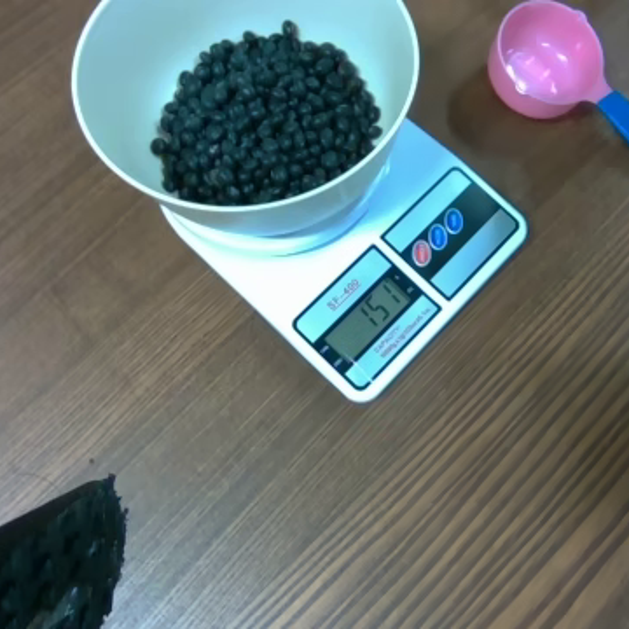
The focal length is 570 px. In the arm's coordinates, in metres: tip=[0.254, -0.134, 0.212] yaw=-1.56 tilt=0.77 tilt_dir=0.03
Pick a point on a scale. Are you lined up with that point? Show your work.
Scale: pixel (397, 289)
Where the gripper would land if lowered straight down: (401, 505)
Error right in the image ~ -0.004 m
Error up in the image ~ 0.119 m
Image right, in the arm's axes = (cos(yaw), sin(yaw)) = (cos(-1.56), sin(-1.56)) = (0.011, -1.000)
Image up, in the arm's axes = (-sin(yaw), cos(yaw)) = (1.000, 0.011)
Move = error right * image right + error up * image up = -0.004 * (0.011, -1.000) + 0.119 * (1.000, 0.011) = (0.119, 0.005) m
Target = tip + move = (0.254, -0.134) + (0.119, 0.005) = (0.373, -0.129) m
Distance to move = sqrt(0.119**2 + 0.005**2) = 0.119 m
Lined up (within 0.02 m)? 0.119 >= 0.02, so no
